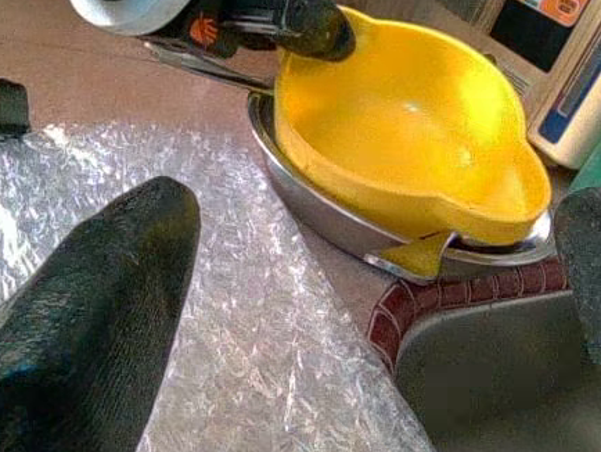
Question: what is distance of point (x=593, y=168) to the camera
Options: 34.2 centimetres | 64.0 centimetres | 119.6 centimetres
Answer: 34.2 centimetres

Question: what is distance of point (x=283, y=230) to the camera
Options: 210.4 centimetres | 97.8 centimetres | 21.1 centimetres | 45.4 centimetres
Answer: 21.1 centimetres

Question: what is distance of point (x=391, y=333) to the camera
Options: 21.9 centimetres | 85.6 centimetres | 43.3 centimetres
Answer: 21.9 centimetres

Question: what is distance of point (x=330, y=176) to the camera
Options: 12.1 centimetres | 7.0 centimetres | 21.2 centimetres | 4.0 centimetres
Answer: 21.2 centimetres

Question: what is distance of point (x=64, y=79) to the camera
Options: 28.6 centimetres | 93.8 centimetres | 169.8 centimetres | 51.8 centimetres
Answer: 28.6 centimetres

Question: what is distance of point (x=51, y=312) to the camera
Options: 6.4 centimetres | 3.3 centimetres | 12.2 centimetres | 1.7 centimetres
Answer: 6.4 centimetres

